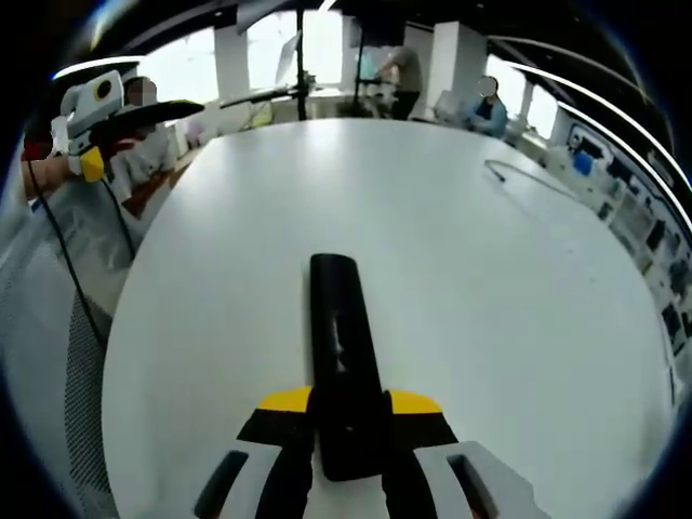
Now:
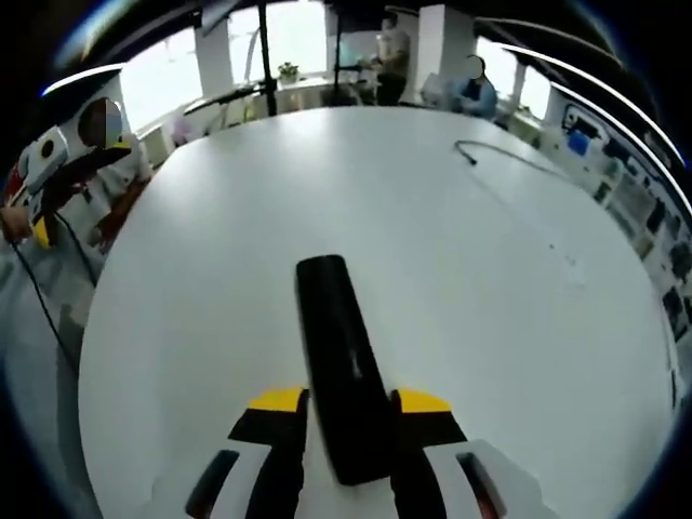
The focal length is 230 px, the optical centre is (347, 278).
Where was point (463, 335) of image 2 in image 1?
[522, 306]
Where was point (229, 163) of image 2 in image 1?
[284, 156]
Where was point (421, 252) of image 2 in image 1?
[482, 245]
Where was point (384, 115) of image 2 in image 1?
[415, 130]
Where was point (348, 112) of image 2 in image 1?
[383, 124]
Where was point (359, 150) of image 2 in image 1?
[409, 160]
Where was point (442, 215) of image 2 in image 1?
[490, 220]
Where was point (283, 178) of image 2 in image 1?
[350, 175]
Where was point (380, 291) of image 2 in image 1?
[462, 270]
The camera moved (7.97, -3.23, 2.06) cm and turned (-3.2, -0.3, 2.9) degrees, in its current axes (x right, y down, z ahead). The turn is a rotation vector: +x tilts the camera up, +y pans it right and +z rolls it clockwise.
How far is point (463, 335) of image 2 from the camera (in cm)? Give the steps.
Match in image 1: (522, 306)
Lens distortion: too large to triangulate
Depth by eye ≈ 14.2 cm
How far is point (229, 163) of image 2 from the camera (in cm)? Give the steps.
Match in image 1: (284, 156)
Lens distortion: too large to triangulate
Depth by eye ≈ 31.4 cm
